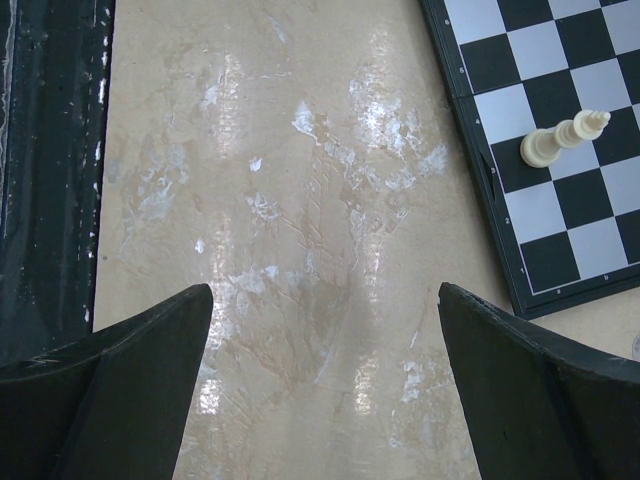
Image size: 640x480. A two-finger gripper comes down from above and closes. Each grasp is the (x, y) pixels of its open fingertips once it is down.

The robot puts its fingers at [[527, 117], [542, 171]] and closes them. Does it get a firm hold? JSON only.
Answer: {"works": false, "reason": "misses"}

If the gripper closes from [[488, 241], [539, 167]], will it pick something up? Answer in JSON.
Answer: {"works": false, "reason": "misses"}

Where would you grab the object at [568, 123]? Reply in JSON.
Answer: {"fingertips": [[559, 108], [575, 162]]}

